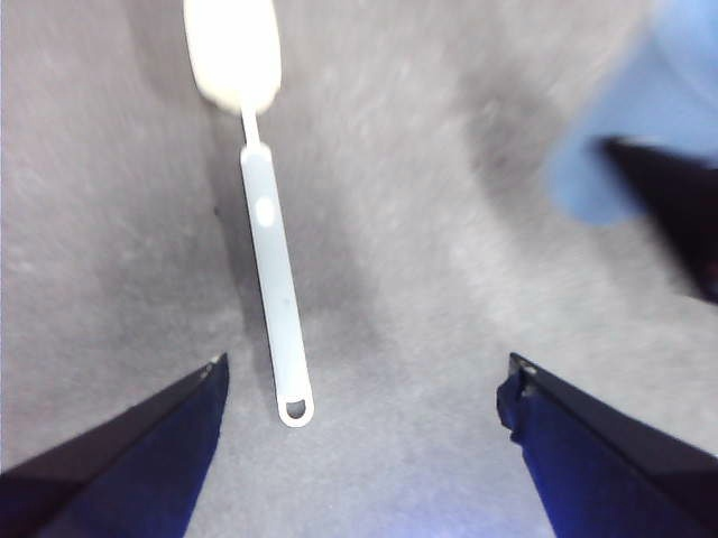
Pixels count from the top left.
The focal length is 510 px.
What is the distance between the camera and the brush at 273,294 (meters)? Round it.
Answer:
Around 0.29 m
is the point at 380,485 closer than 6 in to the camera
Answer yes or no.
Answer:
No
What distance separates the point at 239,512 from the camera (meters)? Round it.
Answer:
Around 0.26 m
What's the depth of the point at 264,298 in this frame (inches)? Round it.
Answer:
Around 12 in
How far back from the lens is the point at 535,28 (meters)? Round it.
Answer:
Around 0.46 m
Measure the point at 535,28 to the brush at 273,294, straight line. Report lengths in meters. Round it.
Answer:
Around 0.35 m
